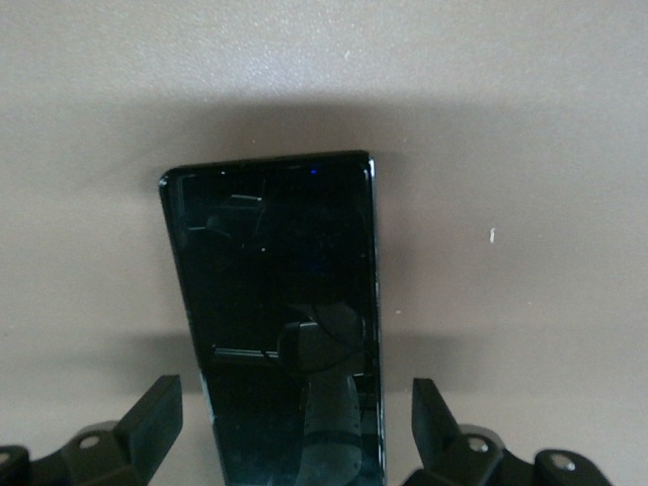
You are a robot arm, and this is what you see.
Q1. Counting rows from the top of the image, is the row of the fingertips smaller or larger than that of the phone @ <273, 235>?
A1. larger

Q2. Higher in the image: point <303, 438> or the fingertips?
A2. the fingertips

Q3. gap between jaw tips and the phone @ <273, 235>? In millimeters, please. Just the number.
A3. 75

